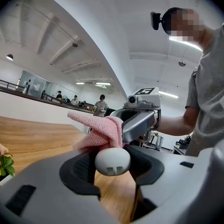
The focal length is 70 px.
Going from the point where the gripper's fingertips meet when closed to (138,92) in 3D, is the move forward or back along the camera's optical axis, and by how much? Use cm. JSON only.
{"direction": "forward", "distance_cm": 9.6}

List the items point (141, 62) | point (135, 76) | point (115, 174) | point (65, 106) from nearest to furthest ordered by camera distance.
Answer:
point (115, 174), point (65, 106), point (141, 62), point (135, 76)

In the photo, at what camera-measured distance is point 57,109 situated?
0.666 meters

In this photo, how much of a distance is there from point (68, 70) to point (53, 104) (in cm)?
545.0

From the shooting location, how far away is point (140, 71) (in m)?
2.780

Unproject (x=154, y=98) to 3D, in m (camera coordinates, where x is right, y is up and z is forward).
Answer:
(0.108, 0.035, 0.151)

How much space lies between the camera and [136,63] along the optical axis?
2.421 metres

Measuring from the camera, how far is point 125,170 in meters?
0.072

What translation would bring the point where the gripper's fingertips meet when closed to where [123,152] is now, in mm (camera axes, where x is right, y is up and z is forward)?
(13, -1, -25)

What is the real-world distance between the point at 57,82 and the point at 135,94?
668.3 centimetres

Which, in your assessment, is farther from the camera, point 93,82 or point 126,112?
point 93,82

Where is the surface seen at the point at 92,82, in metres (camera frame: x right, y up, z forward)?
(-1.518, 2.284, 4.745)

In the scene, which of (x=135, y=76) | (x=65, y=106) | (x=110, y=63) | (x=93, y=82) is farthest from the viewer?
(x=93, y=82)

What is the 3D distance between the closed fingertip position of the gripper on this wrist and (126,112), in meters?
0.086

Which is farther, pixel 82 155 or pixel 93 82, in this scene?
pixel 93 82

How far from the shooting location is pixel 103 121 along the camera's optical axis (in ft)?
0.258

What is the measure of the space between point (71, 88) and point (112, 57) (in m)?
5.655

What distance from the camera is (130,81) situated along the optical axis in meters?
2.982

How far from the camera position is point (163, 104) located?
3.785 meters

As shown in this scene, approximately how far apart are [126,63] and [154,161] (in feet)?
9.115

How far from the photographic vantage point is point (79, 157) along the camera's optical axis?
0.210 ft

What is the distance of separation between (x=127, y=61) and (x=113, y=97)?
2.982 metres

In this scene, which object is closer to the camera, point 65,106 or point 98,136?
point 98,136

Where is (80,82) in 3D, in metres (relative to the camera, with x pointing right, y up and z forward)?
(-2.681, 2.532, 5.143)

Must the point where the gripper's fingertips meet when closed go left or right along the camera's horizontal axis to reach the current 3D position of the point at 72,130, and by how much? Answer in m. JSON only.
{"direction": "left", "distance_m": 0.481}

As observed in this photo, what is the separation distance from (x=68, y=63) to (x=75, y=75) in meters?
1.470

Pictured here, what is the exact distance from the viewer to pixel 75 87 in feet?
17.968
